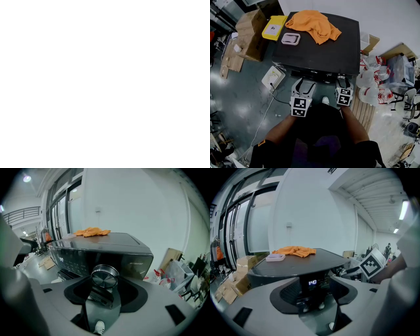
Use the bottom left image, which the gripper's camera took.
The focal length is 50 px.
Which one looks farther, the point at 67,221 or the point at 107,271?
the point at 67,221

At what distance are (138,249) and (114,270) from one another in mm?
76

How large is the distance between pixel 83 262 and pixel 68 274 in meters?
0.16

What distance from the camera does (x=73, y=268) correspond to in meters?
0.15

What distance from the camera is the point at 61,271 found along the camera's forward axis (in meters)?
0.21

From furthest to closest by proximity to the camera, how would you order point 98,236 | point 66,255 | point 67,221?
point 67,221 > point 98,236 > point 66,255

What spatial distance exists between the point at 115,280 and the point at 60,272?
0.954 feet

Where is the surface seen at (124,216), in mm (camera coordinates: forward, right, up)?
(631, 302, 540)

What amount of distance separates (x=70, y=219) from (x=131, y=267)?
2056 mm

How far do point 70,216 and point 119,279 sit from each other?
2.11 m

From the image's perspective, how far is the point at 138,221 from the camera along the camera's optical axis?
58.8 cm

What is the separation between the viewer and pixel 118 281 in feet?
0.30

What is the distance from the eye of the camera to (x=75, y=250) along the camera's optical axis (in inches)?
4.65

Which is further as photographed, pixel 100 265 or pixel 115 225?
pixel 115 225

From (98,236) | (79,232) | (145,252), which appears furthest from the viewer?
(79,232)

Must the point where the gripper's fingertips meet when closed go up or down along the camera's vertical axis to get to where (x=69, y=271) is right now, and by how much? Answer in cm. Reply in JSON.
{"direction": "down", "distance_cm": 4.0}

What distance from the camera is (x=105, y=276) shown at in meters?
0.10

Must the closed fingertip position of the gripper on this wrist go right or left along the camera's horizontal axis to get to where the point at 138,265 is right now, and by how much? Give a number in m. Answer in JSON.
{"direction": "right", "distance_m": 0.078}

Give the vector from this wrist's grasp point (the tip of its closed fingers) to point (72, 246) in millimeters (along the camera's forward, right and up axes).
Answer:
(26, -87, 69)

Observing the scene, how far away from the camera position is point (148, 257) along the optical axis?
8.0cm

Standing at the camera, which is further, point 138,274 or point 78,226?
point 78,226

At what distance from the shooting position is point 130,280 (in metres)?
0.06

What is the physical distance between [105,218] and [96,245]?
80.7cm

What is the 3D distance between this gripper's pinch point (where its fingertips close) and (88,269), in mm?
43

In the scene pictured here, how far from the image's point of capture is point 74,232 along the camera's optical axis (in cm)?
148.4

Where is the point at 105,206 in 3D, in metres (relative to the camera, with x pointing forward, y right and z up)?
(0.647, 0.018, 0.737)

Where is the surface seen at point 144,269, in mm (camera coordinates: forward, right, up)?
(91, 90, -41)
